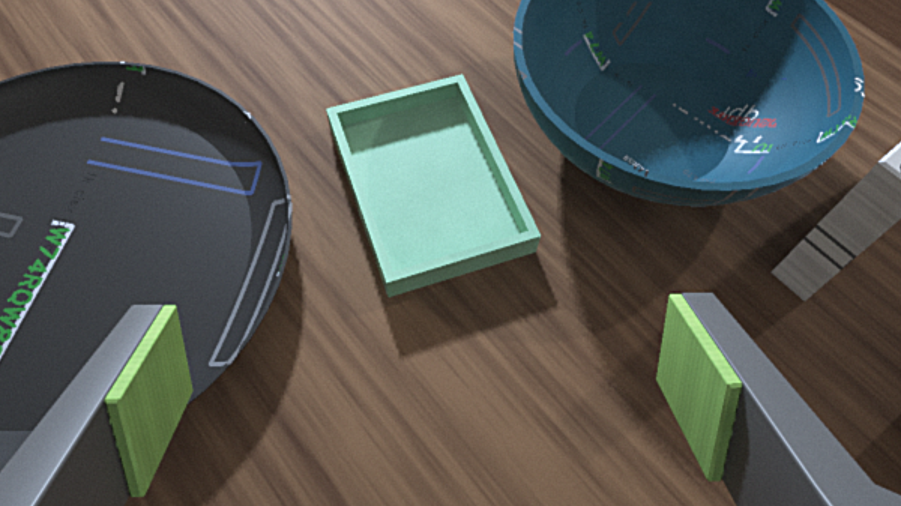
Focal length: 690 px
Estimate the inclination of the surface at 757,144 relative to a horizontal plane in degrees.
45
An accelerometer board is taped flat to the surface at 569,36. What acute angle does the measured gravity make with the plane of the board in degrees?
40
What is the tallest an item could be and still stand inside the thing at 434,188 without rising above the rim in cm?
0.8
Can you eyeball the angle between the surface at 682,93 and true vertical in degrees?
90
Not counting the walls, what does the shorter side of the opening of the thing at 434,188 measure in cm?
4.6
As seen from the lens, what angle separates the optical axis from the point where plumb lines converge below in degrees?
28
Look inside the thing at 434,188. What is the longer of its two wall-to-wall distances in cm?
6.7
